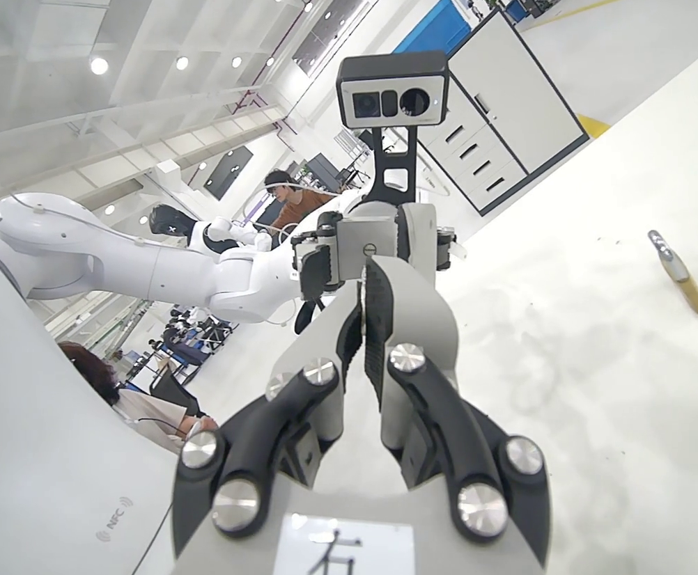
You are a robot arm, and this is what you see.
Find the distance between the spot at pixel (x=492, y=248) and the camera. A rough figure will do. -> It's about 0.5 metres away.
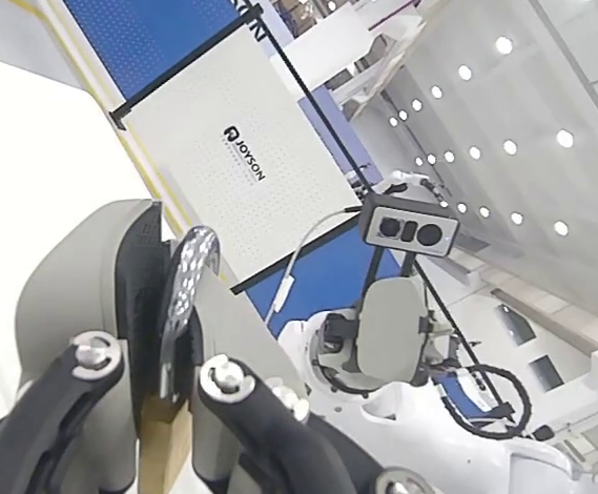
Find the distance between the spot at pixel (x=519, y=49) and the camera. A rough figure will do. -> It's about 6.0 metres away.
